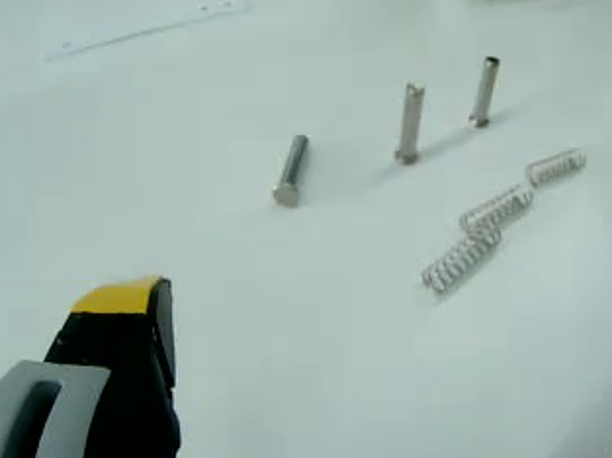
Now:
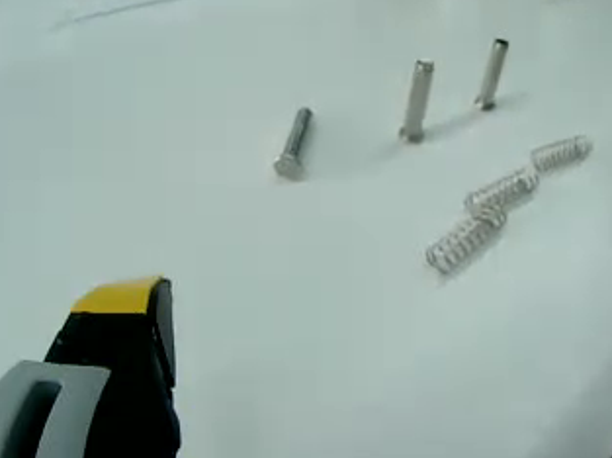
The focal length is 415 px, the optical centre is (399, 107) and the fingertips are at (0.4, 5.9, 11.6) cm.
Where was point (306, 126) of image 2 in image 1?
[303, 152]
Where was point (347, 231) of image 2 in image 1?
[343, 256]
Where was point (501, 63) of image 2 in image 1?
[493, 80]
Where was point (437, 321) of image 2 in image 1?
[433, 342]
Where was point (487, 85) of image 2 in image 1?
[481, 102]
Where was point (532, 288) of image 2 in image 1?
[528, 305]
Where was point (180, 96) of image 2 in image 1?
[178, 126]
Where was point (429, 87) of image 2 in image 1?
[420, 109]
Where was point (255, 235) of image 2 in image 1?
[253, 263]
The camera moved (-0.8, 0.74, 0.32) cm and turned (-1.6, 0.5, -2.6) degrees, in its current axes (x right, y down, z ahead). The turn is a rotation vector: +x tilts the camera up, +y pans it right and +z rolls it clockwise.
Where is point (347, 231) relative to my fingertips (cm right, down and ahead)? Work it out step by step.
Same point in image 1: (343, 256)
Lens distortion: small
Without the rotation = (343, 256) rotated by (1.6, -0.5, 2.6) degrees = (333, 240)
Shift in x = 333 - 347 = -14 px
Pixels from centre = 333 - 399 = -66 px
Depth = (focal length * move right - pixels from centre * move ahead) / shift = (415 * (-0.8) - (-66) * 0.32) / (-14) = (-332 - (-21.12)) / (-14) = -310.88 / (-14) = 22.2 cm
Right of the camera ~ -2.9 cm
Down from the camera ~ 6.9 cm
Offset = (right, down, depth) - fingertips = (-2.9, 6.9, 22.2) - (0.4, 5.9, 11.6) = (-3.3, 1.0, 10.6) cm
Would closing now pinch that exact spot? no
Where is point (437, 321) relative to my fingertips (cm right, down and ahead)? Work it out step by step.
Same point in image 1: (433, 342)
Lens distortion: large, but it mostly cancels out here
Without the rotation = (433, 342) rotated by (1.6, -0.5, 2.6) degrees = (419, 328)
Shift in x = 419 - 437 = -18 px
Pixels from centre = 419 - 399 = 20 px
Depth = (focal length * move right - pixels from centre * move ahead) / shift = (415 * (-0.8) - 20 * 0.32) / (-18) = (-332 - 6.4) / (-18) = -338.4 / (-18) = 18.8 cm
Right of the camera ~ 1.9 cm
Down from the camera ~ 10.8 cm
Offset = (right, down, depth) - fingertips = (1.9, 10.8, 18.8) - (0.4, 5.9, 11.6) = (1.5, 4.9, 7.2) cm
Would closing now pinch that exact spot? no
